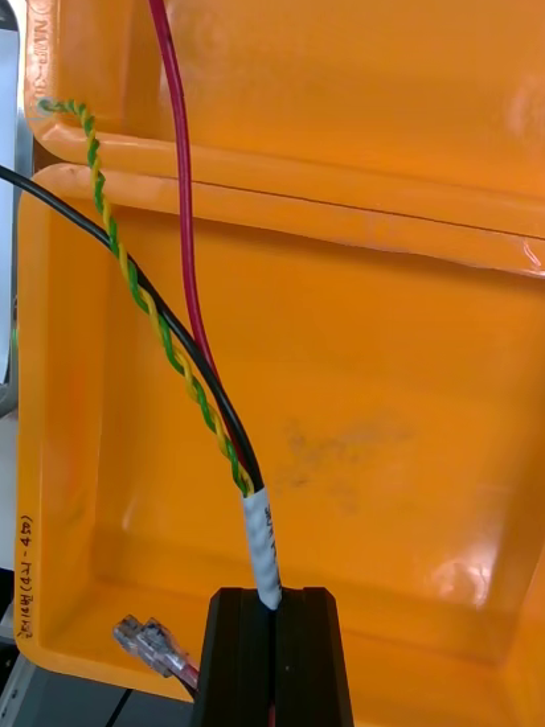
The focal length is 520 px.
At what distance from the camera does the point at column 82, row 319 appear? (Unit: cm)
About 30.0 cm.

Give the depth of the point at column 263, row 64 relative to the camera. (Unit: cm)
About 27.3 cm.

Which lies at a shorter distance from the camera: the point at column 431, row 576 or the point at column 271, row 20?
The point at column 271, row 20.

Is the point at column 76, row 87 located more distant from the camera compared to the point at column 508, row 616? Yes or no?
No.

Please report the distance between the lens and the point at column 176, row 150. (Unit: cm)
About 23.1 cm.

